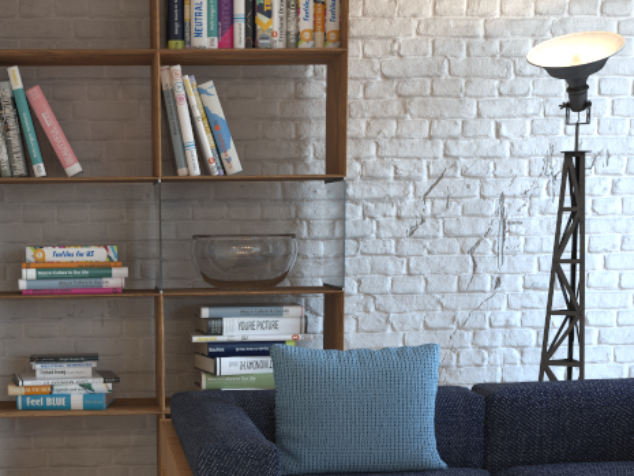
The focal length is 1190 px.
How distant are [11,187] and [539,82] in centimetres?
206

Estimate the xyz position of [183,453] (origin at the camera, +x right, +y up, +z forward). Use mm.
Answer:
(-371, -598, 3287)

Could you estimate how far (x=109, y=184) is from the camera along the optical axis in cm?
460

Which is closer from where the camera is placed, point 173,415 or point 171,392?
point 173,415

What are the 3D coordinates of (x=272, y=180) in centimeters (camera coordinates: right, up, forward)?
(-17, 21, 461)

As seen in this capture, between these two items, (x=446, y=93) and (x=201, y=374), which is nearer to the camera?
(x=201, y=374)

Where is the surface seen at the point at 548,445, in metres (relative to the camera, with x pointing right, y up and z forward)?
(0.74, -0.66, 3.85)

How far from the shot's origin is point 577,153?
14.9 feet

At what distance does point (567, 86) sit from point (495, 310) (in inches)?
35.0

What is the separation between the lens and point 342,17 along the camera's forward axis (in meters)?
4.39

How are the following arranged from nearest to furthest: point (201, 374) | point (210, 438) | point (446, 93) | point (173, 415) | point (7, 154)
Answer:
point (210, 438)
point (173, 415)
point (7, 154)
point (201, 374)
point (446, 93)

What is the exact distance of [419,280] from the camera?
15.8 ft

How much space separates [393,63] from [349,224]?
2.03 feet

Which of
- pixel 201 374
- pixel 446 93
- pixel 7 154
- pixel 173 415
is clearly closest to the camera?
pixel 173 415

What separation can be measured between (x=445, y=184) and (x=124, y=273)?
134cm

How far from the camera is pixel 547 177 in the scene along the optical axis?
4.92 metres

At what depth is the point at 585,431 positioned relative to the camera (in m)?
3.87

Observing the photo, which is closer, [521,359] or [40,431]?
[40,431]

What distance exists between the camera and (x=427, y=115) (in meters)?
4.82

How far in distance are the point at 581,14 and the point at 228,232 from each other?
1.57 metres

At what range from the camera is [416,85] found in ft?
15.8

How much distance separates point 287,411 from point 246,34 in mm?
1438

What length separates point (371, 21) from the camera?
478 cm
